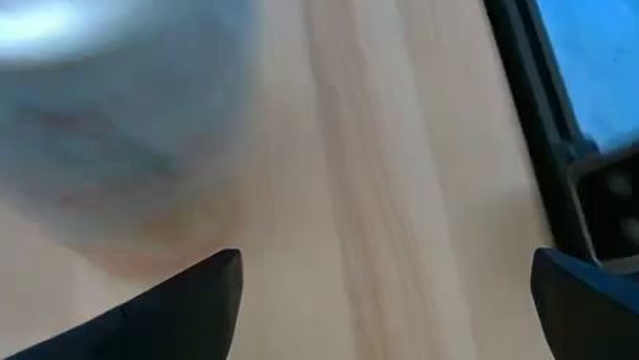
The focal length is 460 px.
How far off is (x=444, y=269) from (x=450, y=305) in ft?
0.05

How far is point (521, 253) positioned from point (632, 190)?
48mm

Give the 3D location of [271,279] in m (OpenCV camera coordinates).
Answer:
(-0.017, 0.037, 0.171)

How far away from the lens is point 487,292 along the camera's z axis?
0.18 meters

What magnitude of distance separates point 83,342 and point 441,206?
15.2 cm

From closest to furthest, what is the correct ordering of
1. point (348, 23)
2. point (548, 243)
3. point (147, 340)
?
1. point (147, 340)
2. point (548, 243)
3. point (348, 23)

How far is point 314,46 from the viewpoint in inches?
8.12

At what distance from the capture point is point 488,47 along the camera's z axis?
22.1 centimetres

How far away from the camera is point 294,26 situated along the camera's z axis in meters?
0.21

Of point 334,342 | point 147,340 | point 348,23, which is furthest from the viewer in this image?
point 348,23

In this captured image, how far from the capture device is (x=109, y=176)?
0.17 meters

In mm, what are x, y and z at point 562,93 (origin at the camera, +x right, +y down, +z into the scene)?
(117, -41, 216)

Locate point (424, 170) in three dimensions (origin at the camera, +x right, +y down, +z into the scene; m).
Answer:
(0.045, -0.004, 0.195)

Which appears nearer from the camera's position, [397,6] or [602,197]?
[602,197]

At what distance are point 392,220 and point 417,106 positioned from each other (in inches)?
2.14

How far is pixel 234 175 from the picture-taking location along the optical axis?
18.2 cm

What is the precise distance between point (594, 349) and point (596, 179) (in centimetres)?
11.7

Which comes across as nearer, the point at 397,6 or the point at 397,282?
the point at 397,282

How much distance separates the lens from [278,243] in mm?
176

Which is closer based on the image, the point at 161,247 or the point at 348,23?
the point at 161,247

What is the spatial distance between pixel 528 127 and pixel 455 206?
0.06 metres

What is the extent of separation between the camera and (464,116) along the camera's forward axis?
20.6 cm

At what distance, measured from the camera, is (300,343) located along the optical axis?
0.17 meters
